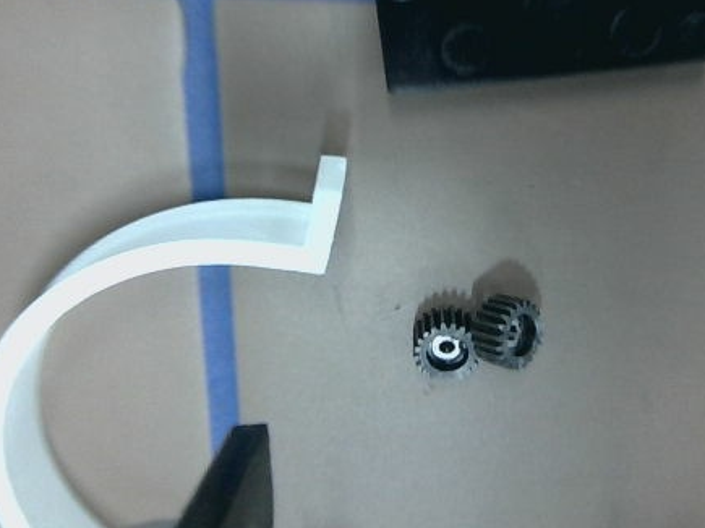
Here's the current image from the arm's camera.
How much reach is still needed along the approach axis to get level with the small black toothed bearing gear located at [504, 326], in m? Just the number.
0.067
